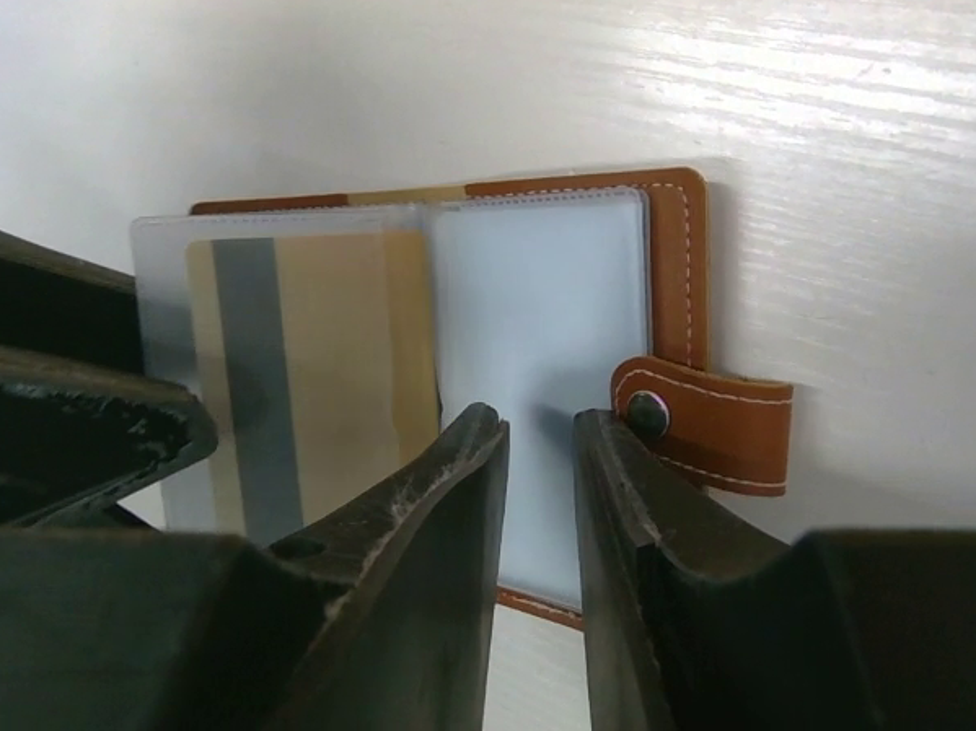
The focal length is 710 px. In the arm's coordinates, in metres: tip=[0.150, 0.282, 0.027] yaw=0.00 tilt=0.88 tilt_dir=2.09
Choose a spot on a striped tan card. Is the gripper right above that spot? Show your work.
Striped tan card: pixel (313, 324)
Going straight down, the gripper lands at: (568, 410)
Offset right in the image ≈ -0.053 m
Offset up in the image ≈ 0.019 m
Image right, in the arm's axes = (cos(yaw), sin(yaw)) = (cos(0.00), sin(0.00)) = (1.000, 0.000)
Image up, in the arm's axes = (-sin(yaw), cos(yaw)) = (0.000, 1.000)
Move = offset right × image right + offset up × image up = -0.053 × (1.000, 0.000) + 0.019 × (0.000, 1.000) = (-0.053, 0.019) m
Target = tip + move = (0.150, 0.282) + (-0.053, 0.019) = (0.097, 0.301) m
Distance to move = √((-0.053)² + 0.019²) = 0.056 m
Lined up (within 0.02 m)? 0.056 ≥ 0.02, so no
